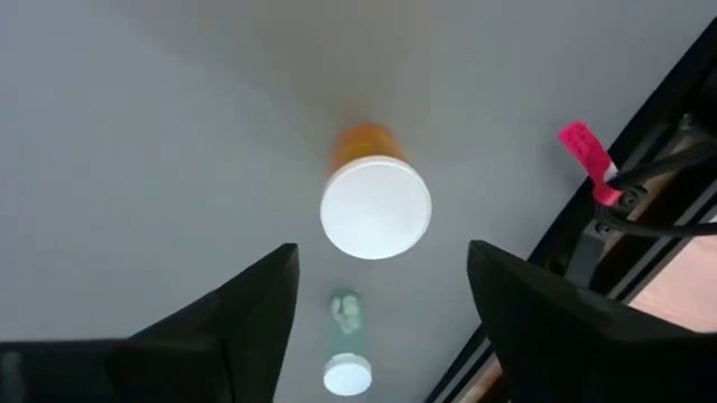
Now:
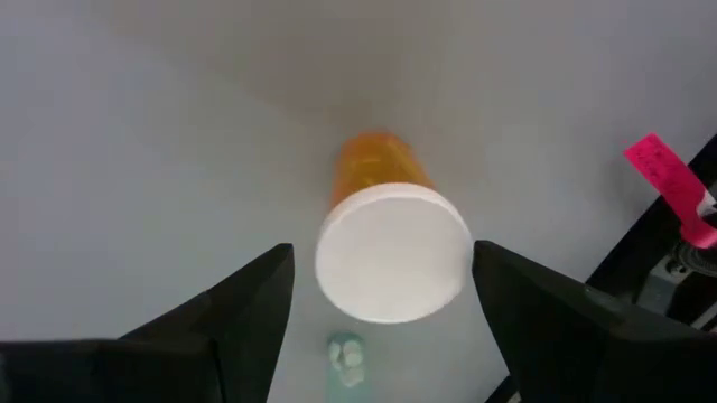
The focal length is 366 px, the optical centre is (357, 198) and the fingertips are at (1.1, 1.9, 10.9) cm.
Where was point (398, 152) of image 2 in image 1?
[383, 137]
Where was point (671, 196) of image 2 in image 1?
[589, 167]
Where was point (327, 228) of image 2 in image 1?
[327, 188]
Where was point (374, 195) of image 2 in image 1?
[360, 164]
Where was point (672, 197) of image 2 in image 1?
[590, 168]
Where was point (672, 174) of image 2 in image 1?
[591, 150]
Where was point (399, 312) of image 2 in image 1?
[381, 252]
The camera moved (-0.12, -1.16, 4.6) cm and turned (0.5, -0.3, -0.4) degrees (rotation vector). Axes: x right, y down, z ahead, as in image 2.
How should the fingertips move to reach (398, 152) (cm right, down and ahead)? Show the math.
In image 1: (383, 137)
Lens distortion: small
With the camera's turn undone = (383, 137) rotated by (-0.5, 0.3, 0.4) degrees = (385, 140)
Parallax in x = 385 − 398 = -13 px
Pixels from centre = 385 − 357 = 28 px
Depth = (focal length × move right − pixels from centre × move ahead) / parallax = (366 × (-0.12) − 28 × 4.6) / (-13) = (-43.92 − 128.8) / (-13) = -172.72 / (-13) = 13.3 cm
Right of the camera = (x − centre x) × depth / focal length = (398 − 357) × 13.3 / 366 = 1.5 cm
Down from the camera = (y − centre y) × depth / focal length = (152 − 198) × 13.3 / 366 = -1.7 cm
Offset = (right, down, depth) − fingertips = (1.5, -1.7, 13.3) − (1.1, 1.9, 10.9) = (0.4, -3.6, 2.4) cm
If I closed now, would that point be between the fingertips? no
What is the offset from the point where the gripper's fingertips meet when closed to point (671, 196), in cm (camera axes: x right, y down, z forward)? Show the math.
In image 1: (589, 167)
Lens distortion: small
With the camera's turn undone = (589, 167) rotated by (-0.5, 0.3, 0.4) degrees = (592, 172)
Parallax in x = 592 − 671 = -79 px
Pixels from centre = 592 − 357 = 235 px
Depth = (focal length × move right − pixels from centre × move ahead) / parallax = (366 × (-0.12) − 235 × 4.6) / (-79) = (-43.92 − 1081) / (-79) = -1124.92 / (-79) = 14.2 cm
Right of the camera ≈ 12.4 cm
Down from the camera ≈ -0.1 cm
Offset = (right, down, depth) − fingertips = (12.4, -0.1, 14.2) − (1.1, 1.9, 10.9) = (11.3, -2.0, 3.3) cm
If I closed now, would that point be between the fingertips? no
